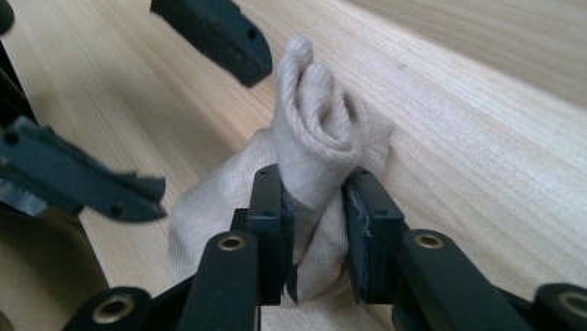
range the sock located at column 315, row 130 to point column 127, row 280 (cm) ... 12.2
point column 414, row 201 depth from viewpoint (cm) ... 11.3
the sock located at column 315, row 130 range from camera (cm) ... 7.3
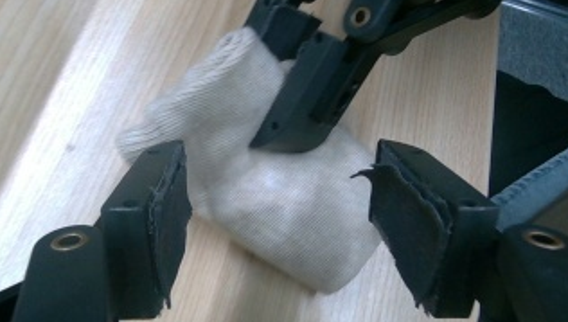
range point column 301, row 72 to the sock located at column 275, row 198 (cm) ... 3.8
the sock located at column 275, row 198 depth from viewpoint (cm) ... 12.0
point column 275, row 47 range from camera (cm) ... 12.0
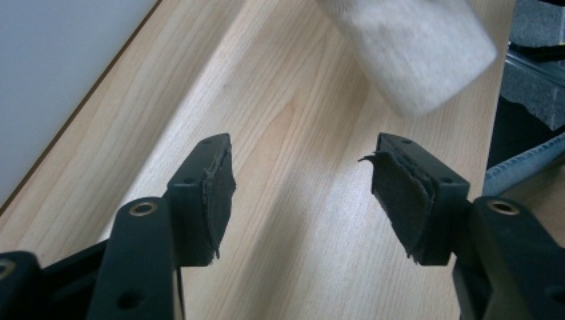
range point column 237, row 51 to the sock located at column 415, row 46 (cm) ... 10.4
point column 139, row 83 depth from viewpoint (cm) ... 15.9
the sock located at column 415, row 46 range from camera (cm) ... 10.7
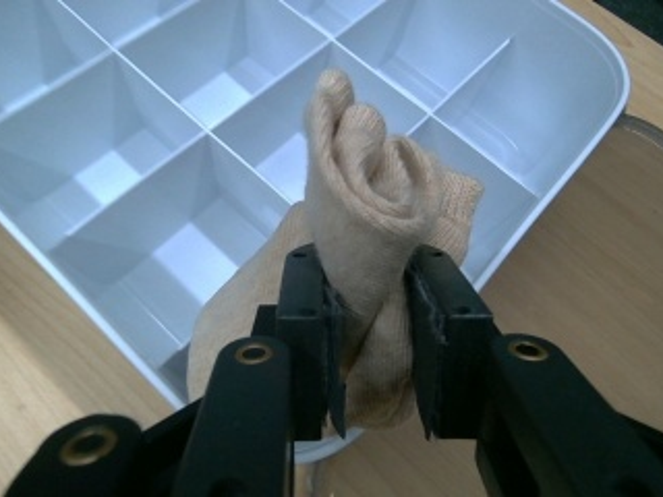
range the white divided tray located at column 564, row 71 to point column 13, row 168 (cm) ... 27.0
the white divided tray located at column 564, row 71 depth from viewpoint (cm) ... 23.0
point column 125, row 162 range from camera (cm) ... 24.0
